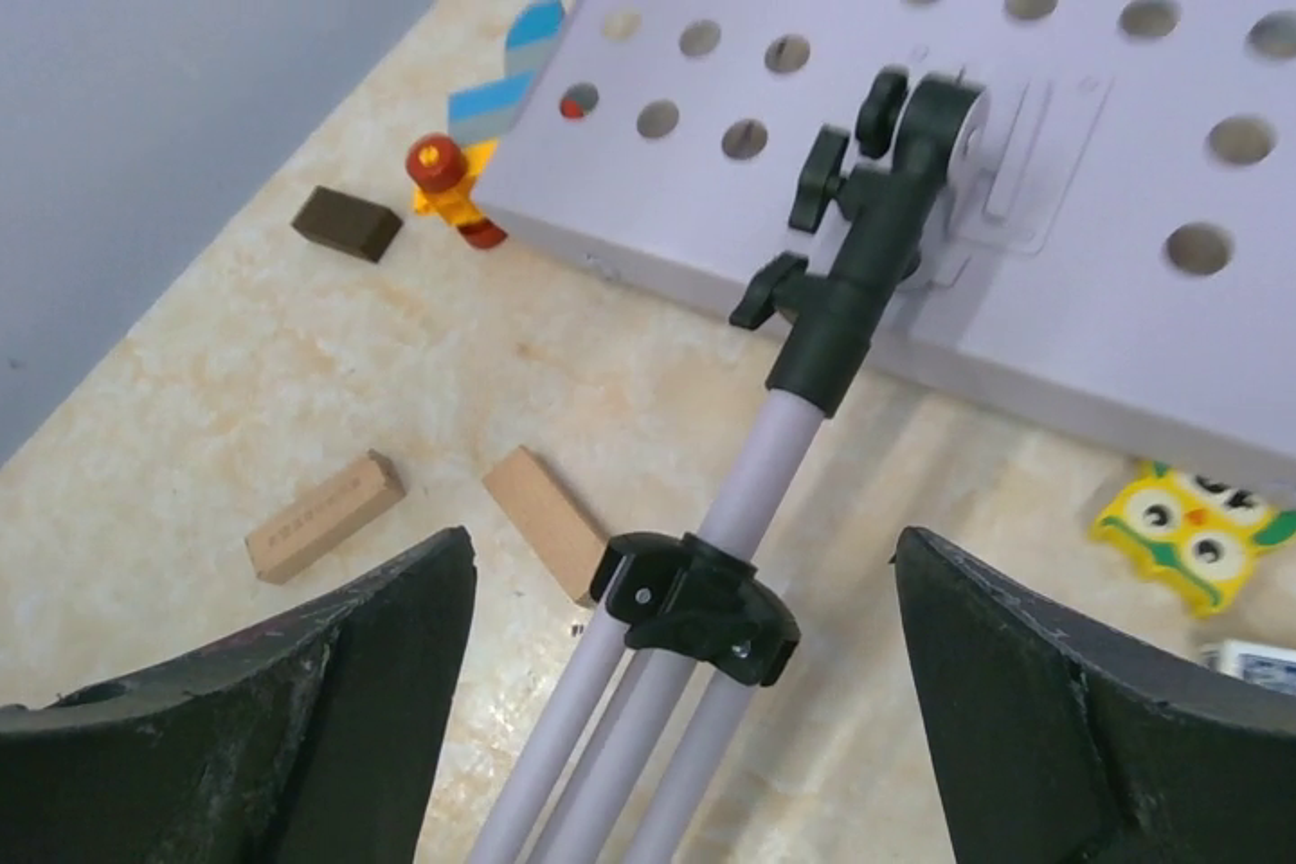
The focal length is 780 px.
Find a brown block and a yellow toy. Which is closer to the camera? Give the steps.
Brown block: at (332, 512), depth ≈ 36.1 cm
Yellow toy: at (1190, 526), depth ≈ 26.8 cm
Depths: 26.8 < 36.1
Closer: yellow toy
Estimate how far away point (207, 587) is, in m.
0.379
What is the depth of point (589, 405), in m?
0.366
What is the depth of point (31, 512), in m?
0.427
